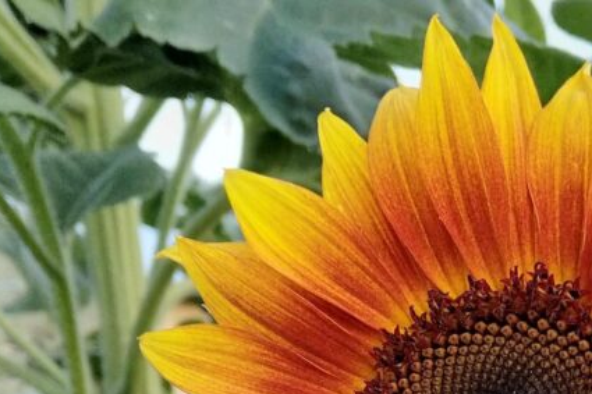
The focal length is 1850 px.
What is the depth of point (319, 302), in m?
0.398
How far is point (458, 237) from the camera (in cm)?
39.6
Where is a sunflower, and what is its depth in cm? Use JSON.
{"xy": [496, 368], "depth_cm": 41.1}
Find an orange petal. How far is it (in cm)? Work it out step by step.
Pixel: (467, 162)
Edges: (432, 18), (495, 279)
Size in pixels = √((495 - 432)² + (279 - 18)²) = 268 px
Real size ≈ 5.5 cm
Depth = focal length × real size / size in pixels = 1850 × 5.5 / 268 = 38.0 cm
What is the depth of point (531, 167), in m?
0.382
